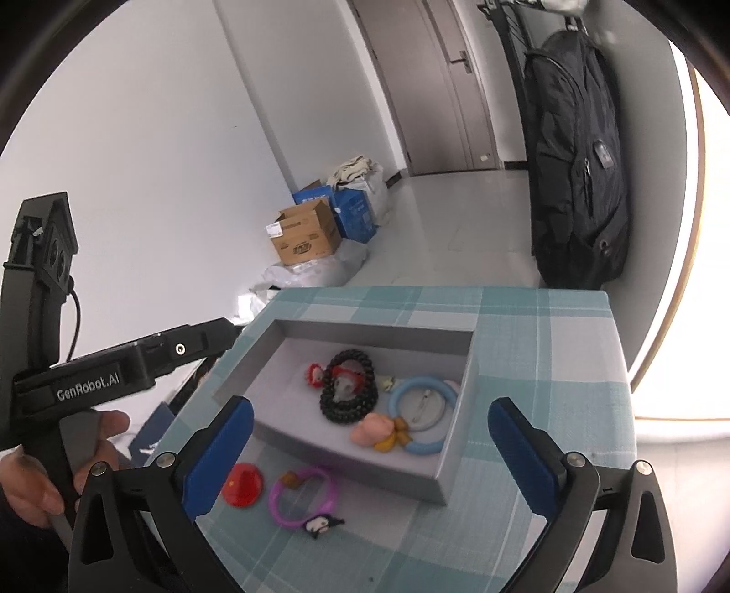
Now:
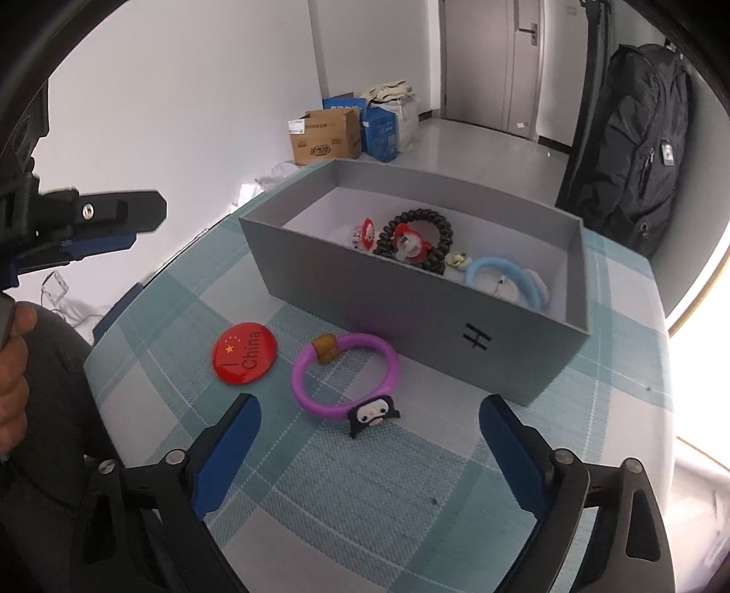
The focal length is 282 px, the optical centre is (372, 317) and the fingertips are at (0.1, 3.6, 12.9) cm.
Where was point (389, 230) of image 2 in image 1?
[328, 373]
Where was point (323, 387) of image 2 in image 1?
[294, 506]
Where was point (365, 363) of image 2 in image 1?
[321, 486]
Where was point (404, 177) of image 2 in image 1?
[326, 330]
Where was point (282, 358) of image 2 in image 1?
[267, 487]
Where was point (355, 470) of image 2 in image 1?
[318, 560]
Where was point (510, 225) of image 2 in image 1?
[418, 350]
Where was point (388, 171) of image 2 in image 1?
[316, 325]
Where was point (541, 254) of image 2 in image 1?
[450, 363]
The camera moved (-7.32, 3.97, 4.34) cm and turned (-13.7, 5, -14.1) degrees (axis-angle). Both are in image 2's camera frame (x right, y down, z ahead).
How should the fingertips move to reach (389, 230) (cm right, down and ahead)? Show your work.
Match in image 1: (328, 373)
Lens distortion: small
Without the rotation = (328, 373) rotated by (13.7, -5, 14.1) degrees = (299, 290)
Shift in x = 299 - 389 = -90 px
Pixels from centre = 299 - 372 = -73 px
Depth = (focal length * move right - pixels from centre * move ahead) / shift = (282 * (-7.32) - (-73) * 4.34) / (-90) = (-2064.24 - (-316.82)) / (-90) = -1747.42 / (-90) = 19.4 cm
Right of the camera: about 1.3 cm
Down from the camera: about -6.2 cm
From the fingertips = (right, down, depth) - fingertips = (1.3, -6.2, 19.4) - (0.1, 3.6, 12.9) = (1.2, -9.8, 6.5) cm
Would closing now pinch that exact spot? no
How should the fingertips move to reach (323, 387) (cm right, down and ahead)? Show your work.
Match in image 1: (294, 506)
Lens distortion: too large to triangulate
Depth: about 14.2 cm
Right of the camera: about -2.5 cm
Down from the camera: about 3.7 cm
From the fingertips = (right, down, depth) - fingertips = (-2.5, 3.7, 14.2) - (0.1, 3.6, 12.9) = (-2.6, 0.1, 1.3) cm
Would closing now pinch that exact spot? maybe
